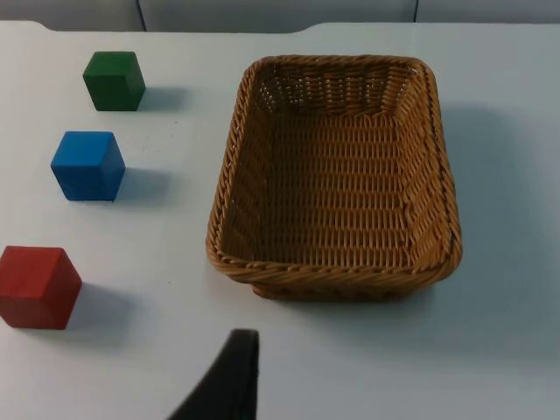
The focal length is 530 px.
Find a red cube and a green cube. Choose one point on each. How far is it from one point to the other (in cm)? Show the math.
Red cube: pixel (38, 285), depth: about 41.2 cm
Green cube: pixel (115, 79), depth: about 60.8 cm
Difference across the image: about 21.2 cm
Depth difference = 60.8 - 41.2 = 19.6 cm
Total distance = sqrt(difference across the image^2 + depth difference^2) = sqrt(21.2^2 + 19.6^2) = 28.9 cm
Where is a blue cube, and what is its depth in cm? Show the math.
Position in the image: (86, 165)
Opposite edges: (51, 166), (124, 166)
Size in the image = 124 - 51 = 73 px
True size: about 7.5 cm
Distance = focal length * true size / size in the image = 530 * 7.5 / 73 = 54.5 cm
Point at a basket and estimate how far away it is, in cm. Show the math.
Position in the image: (229, 211)
Opposite edges: (219, 178), (452, 178)
Size in the image = 452 - 219 = 233 px
True size: about 19.8 cm
Distance = focal length * true size / size in the image = 530 * 19.8 / 233 = 45.0 cm
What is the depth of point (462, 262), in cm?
47.1
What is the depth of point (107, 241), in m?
0.509
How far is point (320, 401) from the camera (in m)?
0.395
